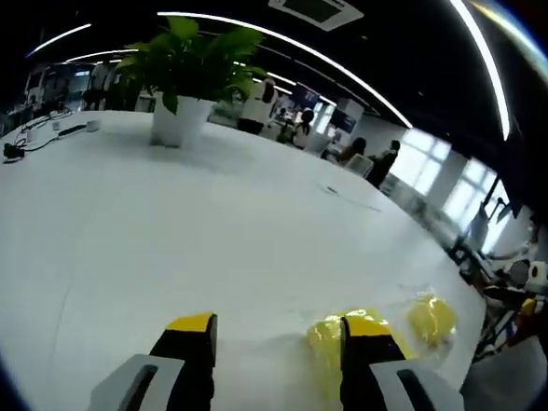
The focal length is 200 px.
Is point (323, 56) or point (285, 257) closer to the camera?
point (285, 257)

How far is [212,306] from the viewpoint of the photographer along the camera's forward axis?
140mm

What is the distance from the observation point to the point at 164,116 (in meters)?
0.37

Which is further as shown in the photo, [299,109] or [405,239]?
[299,109]

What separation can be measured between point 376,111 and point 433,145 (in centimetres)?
217.8

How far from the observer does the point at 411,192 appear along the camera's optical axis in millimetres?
3838

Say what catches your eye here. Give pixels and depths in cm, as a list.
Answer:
- potted plant (190, 75): 32.4 cm

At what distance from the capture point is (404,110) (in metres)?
3.61

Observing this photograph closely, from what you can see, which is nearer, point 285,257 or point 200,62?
point 285,257

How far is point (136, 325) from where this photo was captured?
9.4cm

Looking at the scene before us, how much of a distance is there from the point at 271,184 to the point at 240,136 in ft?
1.56

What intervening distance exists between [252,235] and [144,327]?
168 mm

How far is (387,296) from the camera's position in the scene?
0.23 meters

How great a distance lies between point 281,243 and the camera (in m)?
0.25

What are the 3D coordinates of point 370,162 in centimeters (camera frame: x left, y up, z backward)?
(-149.2, 69.5, -277.4)

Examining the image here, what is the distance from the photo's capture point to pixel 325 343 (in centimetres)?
11.4

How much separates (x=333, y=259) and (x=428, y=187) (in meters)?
4.75

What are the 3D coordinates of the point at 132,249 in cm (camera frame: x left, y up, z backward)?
(13.4, -3.8, -14.9)
